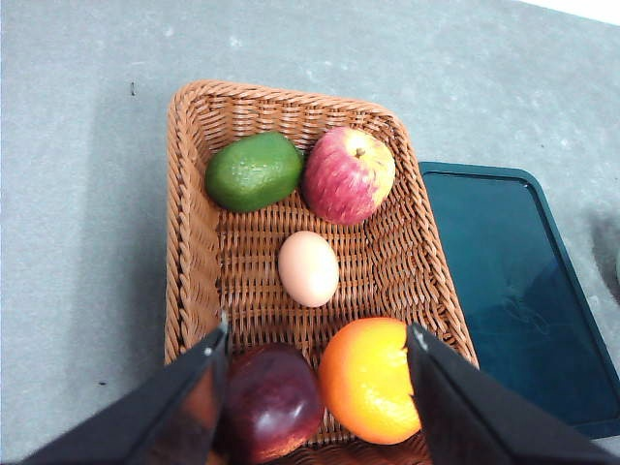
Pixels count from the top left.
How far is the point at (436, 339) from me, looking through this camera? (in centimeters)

11.6

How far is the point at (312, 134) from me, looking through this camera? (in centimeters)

39.1

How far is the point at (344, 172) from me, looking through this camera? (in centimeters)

32.4

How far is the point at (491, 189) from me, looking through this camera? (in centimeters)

47.4

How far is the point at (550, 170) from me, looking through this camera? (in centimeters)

52.5

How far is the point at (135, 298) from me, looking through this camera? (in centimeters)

31.2

